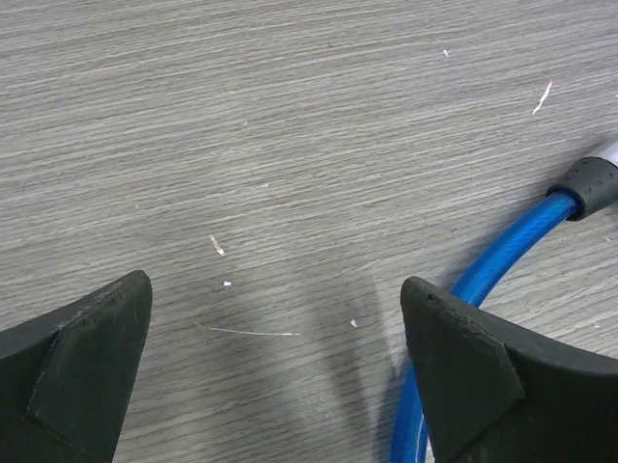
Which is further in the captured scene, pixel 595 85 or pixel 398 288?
pixel 595 85

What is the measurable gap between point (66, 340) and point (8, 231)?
0.119 metres

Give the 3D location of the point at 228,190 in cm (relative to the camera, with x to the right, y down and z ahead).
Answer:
(-3.7, -1.9, 19.0)

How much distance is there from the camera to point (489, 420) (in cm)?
8.9

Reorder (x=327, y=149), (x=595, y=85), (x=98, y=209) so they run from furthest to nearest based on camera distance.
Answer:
(x=595, y=85), (x=327, y=149), (x=98, y=209)

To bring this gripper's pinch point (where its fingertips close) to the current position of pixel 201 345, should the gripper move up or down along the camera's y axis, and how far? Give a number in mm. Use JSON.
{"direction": "down", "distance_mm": 28}

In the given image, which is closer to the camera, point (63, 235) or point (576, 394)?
point (576, 394)

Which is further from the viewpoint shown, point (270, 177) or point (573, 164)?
point (573, 164)

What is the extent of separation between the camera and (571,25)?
0.811ft

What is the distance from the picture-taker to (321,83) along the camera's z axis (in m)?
0.215

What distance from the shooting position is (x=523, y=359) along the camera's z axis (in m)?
0.078

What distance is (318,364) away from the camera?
169 millimetres

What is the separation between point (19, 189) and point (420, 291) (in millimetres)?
175

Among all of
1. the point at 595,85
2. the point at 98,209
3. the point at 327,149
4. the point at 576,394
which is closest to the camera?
the point at 576,394

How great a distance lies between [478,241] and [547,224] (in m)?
0.028

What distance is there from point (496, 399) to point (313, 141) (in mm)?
145

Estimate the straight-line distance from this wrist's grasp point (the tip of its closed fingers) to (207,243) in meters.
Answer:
0.047

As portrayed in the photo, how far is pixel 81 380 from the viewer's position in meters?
0.093

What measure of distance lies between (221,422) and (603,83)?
0.846 ft

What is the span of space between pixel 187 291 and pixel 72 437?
86 millimetres

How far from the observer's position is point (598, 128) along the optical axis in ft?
0.737

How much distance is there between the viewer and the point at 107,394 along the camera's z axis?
107 millimetres

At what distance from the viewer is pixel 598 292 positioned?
193 mm

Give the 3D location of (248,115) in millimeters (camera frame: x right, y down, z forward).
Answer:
(-30, -57, 204)

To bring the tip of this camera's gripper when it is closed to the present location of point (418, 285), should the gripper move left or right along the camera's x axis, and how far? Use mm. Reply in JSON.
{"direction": "right", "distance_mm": 47}

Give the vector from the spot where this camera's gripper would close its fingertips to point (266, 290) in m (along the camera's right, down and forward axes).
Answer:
(-0.006, 0.006, 0.028)

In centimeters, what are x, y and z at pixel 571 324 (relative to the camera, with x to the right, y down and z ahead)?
(11.3, 4.0, 18.7)
